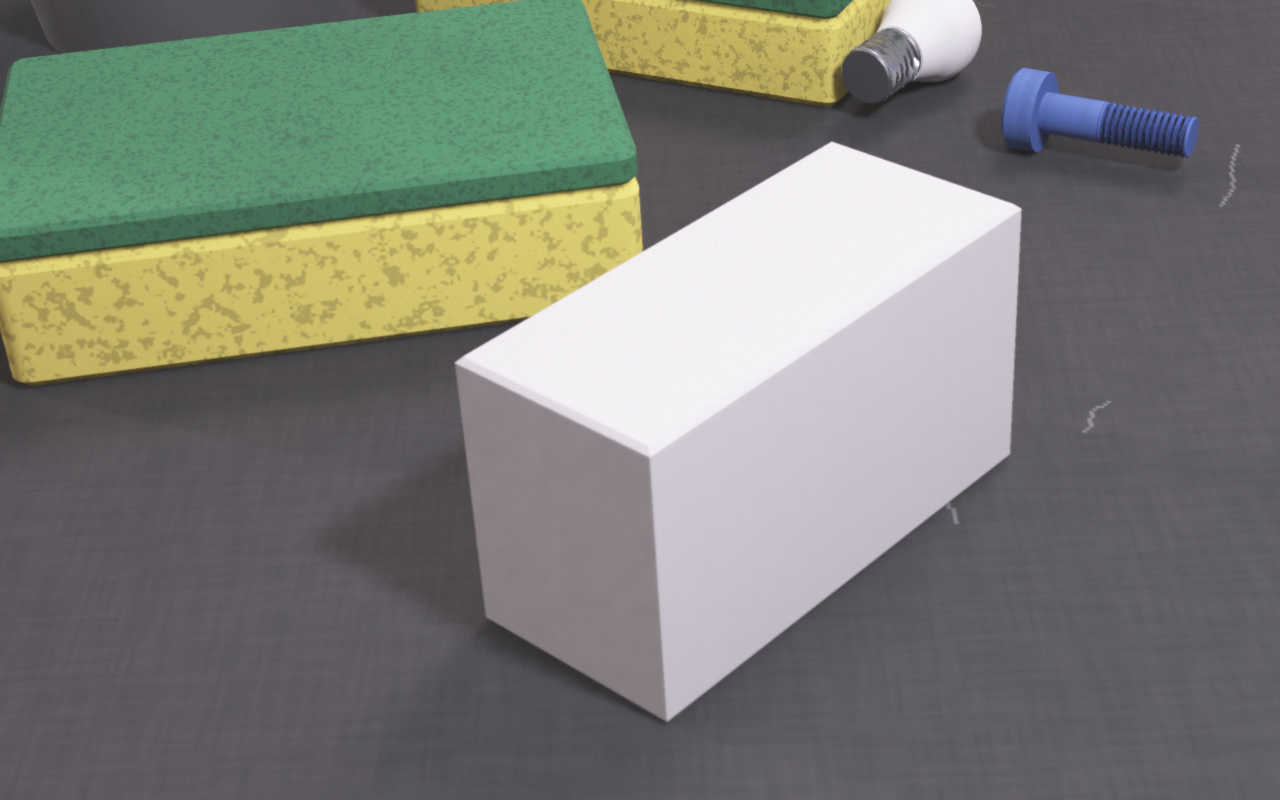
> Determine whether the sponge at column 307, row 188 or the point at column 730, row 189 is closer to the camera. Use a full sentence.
Weighing the sponge at column 307, row 188 against the point at column 730, row 189 for camera distance, the nearer is the sponge at column 307, row 188.
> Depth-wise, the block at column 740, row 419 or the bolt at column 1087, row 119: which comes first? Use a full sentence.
Of the block at column 740, row 419 and the bolt at column 1087, row 119, nearest the camera position is the block.
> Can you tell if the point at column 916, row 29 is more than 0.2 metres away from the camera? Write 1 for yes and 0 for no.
1
